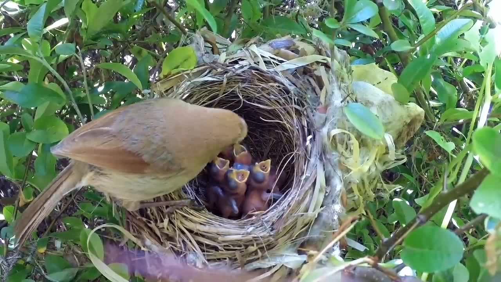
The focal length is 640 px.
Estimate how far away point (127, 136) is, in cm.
45.0
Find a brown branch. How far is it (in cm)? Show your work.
Position in the image: (432, 210)
Edge pixels: (375, 253), (487, 169)
Apparent size = √((487 - 375)² + (253 - 169)²) = 140 px
Physical size ≈ 6.5 cm
Depth = focal length · physical size / apparent size = 640 · 6.5 / 140 = 29.7 cm
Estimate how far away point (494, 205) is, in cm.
26.4
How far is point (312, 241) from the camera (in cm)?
43.1
